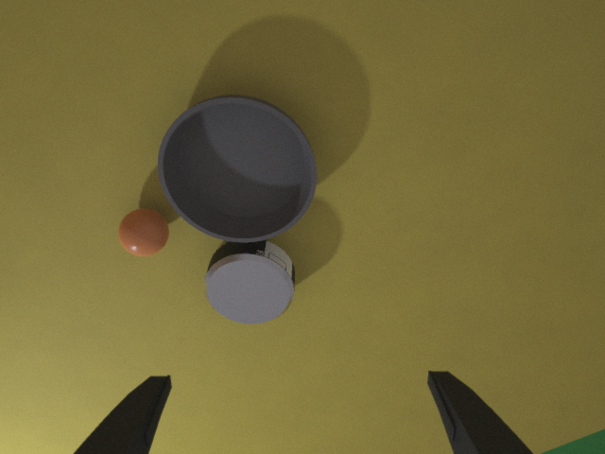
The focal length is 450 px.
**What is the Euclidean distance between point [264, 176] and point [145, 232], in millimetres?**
112 millimeters

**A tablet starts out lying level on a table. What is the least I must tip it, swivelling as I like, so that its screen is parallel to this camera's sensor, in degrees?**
32 deg

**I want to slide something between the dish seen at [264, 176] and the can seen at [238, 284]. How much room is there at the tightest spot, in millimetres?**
11 millimeters

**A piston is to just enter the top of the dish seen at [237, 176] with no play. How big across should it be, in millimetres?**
119 millimeters

